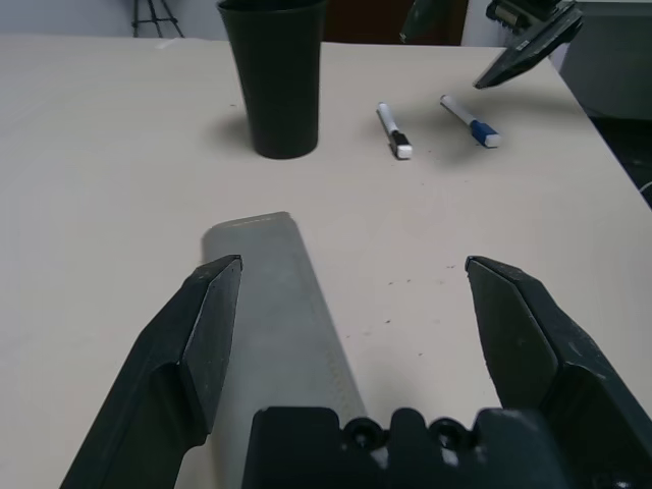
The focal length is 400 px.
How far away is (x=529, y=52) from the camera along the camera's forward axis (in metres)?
0.292

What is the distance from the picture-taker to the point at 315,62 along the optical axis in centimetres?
31.0

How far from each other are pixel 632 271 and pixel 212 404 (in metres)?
0.249

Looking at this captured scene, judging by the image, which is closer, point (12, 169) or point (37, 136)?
point (12, 169)

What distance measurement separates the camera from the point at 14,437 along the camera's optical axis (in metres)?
0.170

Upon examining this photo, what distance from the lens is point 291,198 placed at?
303 mm

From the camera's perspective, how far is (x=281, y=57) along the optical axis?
11.33 inches

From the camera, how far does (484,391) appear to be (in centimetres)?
17.8

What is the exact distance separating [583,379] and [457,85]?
46.9 centimetres

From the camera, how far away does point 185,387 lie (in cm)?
7.9

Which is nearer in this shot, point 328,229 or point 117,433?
point 117,433

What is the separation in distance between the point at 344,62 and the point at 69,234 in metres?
0.425

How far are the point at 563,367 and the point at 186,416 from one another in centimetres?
7.5

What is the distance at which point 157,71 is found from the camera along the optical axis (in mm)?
556

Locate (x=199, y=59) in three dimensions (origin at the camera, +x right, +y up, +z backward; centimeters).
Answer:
(-18.8, 27.6, -59.3)

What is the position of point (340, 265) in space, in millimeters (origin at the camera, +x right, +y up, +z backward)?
(9, -12, -245)

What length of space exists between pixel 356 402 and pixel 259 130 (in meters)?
0.250

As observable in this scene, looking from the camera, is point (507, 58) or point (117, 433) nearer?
point (117, 433)

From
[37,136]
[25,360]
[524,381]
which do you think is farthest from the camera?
[37,136]

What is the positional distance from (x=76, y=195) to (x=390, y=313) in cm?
26.5

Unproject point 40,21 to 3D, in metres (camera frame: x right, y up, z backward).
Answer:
(-1.133, 0.885, -1.580)

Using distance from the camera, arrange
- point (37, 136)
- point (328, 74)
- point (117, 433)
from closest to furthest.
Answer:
point (117, 433)
point (37, 136)
point (328, 74)

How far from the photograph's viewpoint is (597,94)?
4.789 feet
